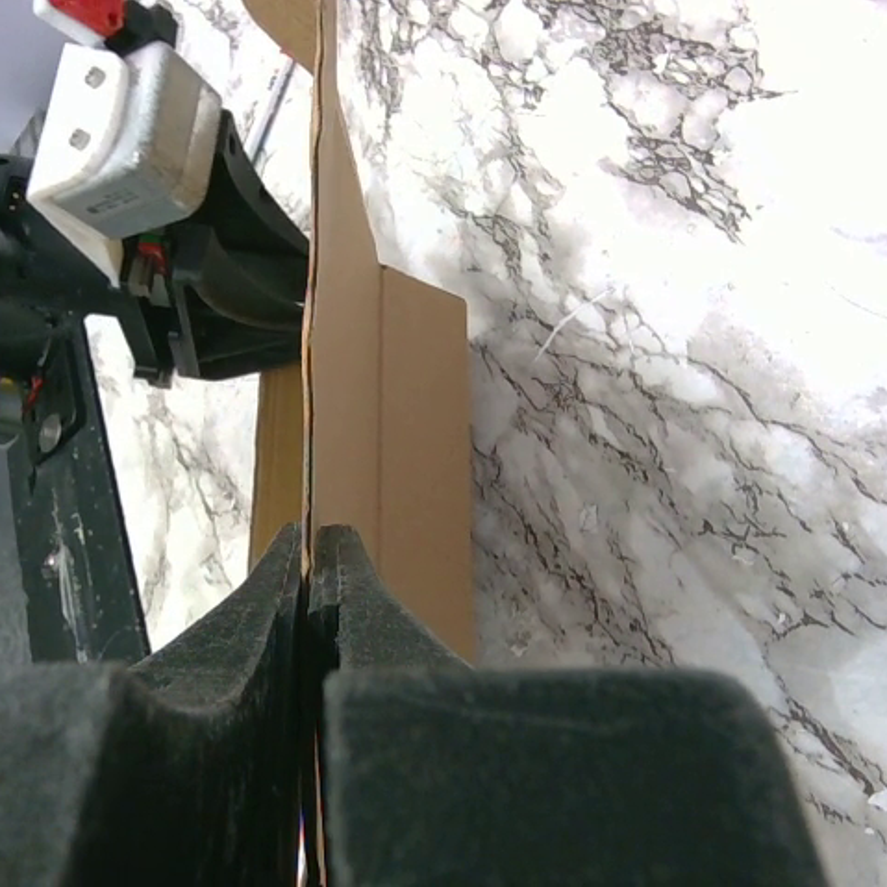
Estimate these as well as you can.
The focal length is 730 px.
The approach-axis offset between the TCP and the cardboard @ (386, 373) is 3.8 inches.
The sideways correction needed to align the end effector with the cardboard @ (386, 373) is 0.8 inches right.
